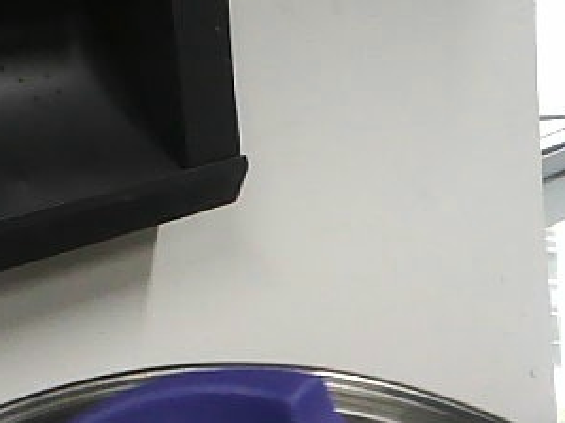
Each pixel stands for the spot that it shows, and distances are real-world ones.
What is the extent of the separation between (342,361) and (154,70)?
0.27 meters

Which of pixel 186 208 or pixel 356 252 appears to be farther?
pixel 356 252

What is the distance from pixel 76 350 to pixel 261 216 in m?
0.14

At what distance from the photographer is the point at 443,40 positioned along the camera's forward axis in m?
0.64

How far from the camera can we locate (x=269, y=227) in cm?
54.8

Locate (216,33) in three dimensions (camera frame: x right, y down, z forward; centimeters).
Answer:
(-3.0, -8.0, 41.9)

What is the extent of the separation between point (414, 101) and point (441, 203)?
7.8cm

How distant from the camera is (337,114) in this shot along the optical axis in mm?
578

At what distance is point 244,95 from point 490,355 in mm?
319

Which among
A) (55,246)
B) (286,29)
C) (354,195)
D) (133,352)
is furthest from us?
(354,195)

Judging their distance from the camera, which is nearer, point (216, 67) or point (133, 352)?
point (216, 67)

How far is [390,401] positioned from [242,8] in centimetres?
37.7

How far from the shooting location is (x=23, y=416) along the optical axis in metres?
0.16

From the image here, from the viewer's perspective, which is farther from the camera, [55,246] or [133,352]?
[133,352]

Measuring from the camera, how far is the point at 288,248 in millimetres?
561

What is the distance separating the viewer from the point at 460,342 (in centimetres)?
68.9

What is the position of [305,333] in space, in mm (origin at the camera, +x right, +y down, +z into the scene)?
(14, 76, 578)

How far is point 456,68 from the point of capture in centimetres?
65.3

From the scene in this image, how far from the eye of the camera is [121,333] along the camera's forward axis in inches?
19.04

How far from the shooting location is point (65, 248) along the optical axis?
1.279ft

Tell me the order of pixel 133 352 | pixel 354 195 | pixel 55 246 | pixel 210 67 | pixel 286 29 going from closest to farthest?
pixel 55 246, pixel 210 67, pixel 133 352, pixel 286 29, pixel 354 195

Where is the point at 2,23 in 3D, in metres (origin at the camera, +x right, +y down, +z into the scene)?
(-0.120, -0.080, 0.400)

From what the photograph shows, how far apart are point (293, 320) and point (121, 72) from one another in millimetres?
211
